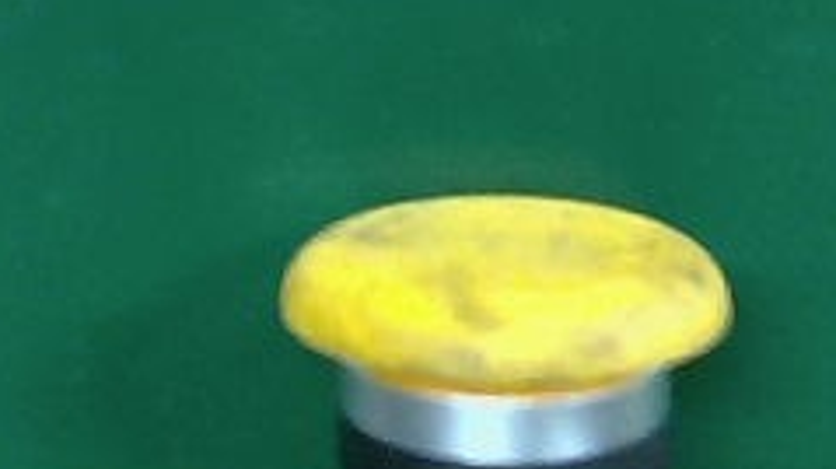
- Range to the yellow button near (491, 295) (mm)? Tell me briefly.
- In camera coordinates, the yellow button near (491, 295) has a depth of 144 mm.
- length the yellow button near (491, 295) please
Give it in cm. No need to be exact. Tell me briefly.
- Taking its longest dimension, the yellow button near (491, 295) measures about 4 cm.
